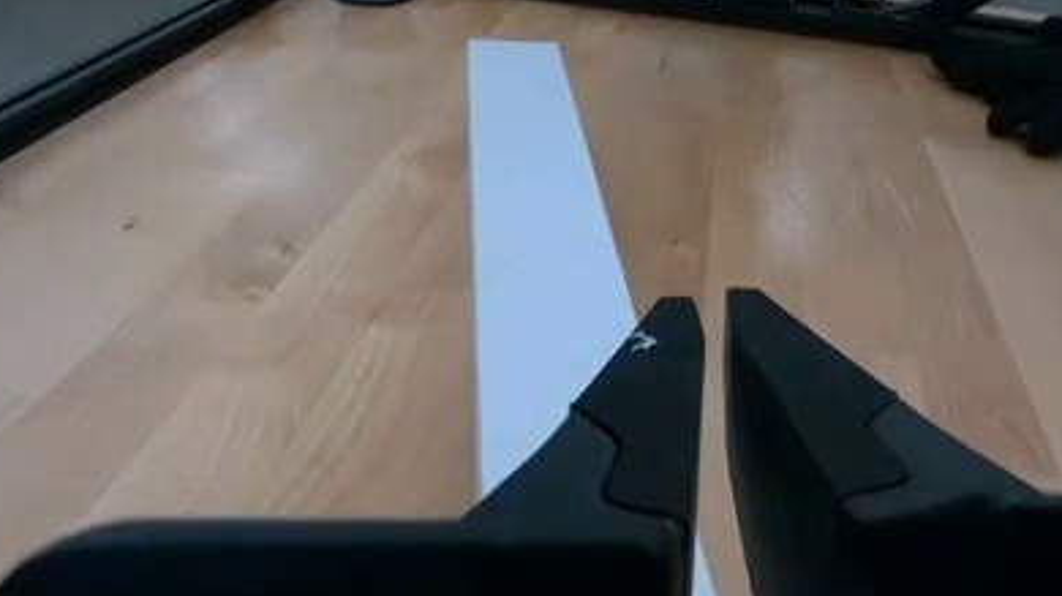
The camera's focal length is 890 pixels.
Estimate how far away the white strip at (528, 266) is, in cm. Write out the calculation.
Actual span ~ 6.5 cm
Endpoints: (475, 268), (620, 264)
Span in pixels = sqrt((620 - 475)**2 + (268 - 264)**2) = 145 px
Depth = focal length * actual span / span in pixels = 890 * 6.5 / 145 = 39.9 cm
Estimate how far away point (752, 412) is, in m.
0.082
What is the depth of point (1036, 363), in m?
0.369
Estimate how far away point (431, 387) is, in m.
0.320
